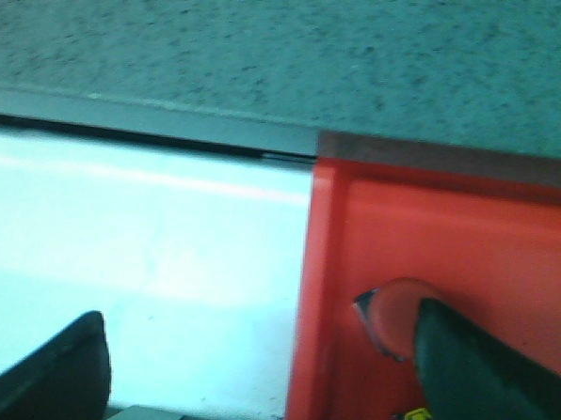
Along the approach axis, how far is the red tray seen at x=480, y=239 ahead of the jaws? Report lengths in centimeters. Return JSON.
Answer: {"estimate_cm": 16.6}
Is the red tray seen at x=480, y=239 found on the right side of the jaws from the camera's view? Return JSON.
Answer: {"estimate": true}
